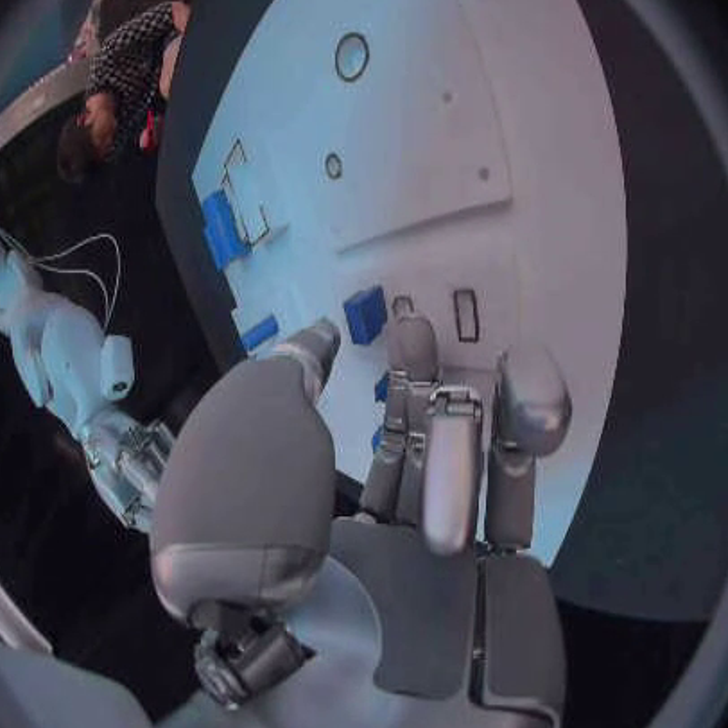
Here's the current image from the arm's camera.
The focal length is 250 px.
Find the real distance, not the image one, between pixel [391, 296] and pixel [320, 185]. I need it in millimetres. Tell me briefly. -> The segment joining pixel [391, 296] and pixel [320, 185] has a length of 75mm.
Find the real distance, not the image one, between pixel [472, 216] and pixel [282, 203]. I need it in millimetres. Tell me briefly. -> The segment joining pixel [472, 216] and pixel [282, 203] has a length of 141mm.
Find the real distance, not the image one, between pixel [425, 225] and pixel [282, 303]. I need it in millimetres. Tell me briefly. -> The segment joining pixel [425, 225] and pixel [282, 303] has a length of 156mm.
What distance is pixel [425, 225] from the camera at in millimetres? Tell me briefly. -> The distance from the camera to pixel [425, 225] is 119mm.
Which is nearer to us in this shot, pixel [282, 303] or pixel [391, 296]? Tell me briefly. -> Comparing pixel [282, 303] and pixel [391, 296], the smaller distance from the camera belongs to pixel [391, 296].
